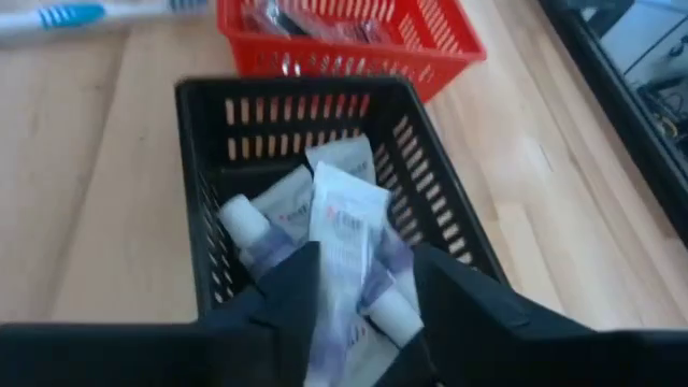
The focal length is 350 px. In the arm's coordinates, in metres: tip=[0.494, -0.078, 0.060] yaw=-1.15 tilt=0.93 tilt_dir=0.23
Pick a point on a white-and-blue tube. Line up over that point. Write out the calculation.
White-and-blue tube: pixel (346, 258)
Where the gripper would land: (342, 292)
Gap right in the picture ≈ 0.001 m
Gap up in the picture ≈ 0.014 m
Picture right, in the arm's axes = (cos(yaw), sin(yaw)) = (cos(-1.15), sin(-1.15)) = (0.408, -0.913)
Picture up, in the arm's axes = (-sin(yaw), cos(yaw)) = (0.913, 0.408)
Move = gap right * picture right + gap up * picture up = 0.001 * (0.408, -0.913) + 0.014 * (0.913, 0.408) = (0.013, 0.005) m
Goal = tip + move = (0.494, -0.078) + (0.013, 0.005) = (0.507, -0.073) m
Length of the move = sqrt(0.013^2 + 0.005^2) = 0.014 m
Lined up to begin with (within 0.02 m)? 0.014 < 0.02, so yes
